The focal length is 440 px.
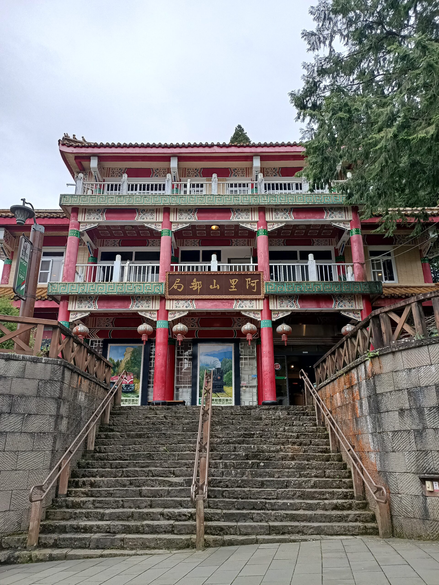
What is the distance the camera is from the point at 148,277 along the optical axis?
54.5ft

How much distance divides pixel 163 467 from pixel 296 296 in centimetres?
870

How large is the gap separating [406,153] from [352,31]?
4047 mm

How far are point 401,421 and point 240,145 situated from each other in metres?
13.3

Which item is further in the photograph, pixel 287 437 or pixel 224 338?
pixel 224 338

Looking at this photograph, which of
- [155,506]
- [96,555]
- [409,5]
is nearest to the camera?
[96,555]

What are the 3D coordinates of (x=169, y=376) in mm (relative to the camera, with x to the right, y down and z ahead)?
(-1868, 3171, 16547)

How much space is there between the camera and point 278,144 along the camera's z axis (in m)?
17.2

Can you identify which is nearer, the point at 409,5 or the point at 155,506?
the point at 155,506

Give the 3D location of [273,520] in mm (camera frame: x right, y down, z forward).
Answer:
(805, 3420, 6582)

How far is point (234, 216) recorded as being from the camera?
54.2 ft

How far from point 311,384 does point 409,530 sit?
5013 millimetres

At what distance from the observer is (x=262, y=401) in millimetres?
14617

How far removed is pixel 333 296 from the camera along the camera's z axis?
604 inches

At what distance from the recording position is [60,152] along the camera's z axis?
17391 mm

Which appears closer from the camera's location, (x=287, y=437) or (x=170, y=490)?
(x=170, y=490)

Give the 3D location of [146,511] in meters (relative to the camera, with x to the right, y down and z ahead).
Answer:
(-1.11, 3.34, 6.70)

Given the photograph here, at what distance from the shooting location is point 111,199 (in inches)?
643

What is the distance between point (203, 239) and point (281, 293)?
475 cm

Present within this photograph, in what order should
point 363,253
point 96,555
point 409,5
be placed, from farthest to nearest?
point 363,253, point 409,5, point 96,555

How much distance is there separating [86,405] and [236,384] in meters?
8.35

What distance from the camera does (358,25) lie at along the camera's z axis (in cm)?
1046

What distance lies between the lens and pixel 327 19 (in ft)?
35.6
